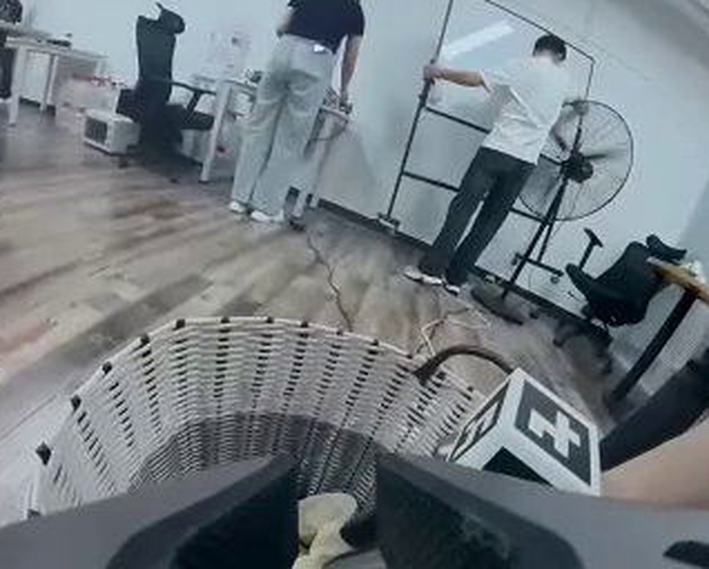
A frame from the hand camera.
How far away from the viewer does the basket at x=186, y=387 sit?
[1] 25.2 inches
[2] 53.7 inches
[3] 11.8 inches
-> [3] 11.8 inches
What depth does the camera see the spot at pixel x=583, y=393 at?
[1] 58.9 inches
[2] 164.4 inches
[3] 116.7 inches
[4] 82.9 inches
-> [1] 58.9 inches
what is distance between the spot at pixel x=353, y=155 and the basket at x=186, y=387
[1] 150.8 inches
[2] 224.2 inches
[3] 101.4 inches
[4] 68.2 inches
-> [3] 101.4 inches
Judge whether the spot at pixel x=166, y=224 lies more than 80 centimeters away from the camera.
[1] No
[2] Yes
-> [2] Yes
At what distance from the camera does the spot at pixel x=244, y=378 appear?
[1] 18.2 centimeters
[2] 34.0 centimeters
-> [2] 34.0 centimeters
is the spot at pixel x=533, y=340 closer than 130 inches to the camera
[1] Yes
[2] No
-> [1] Yes
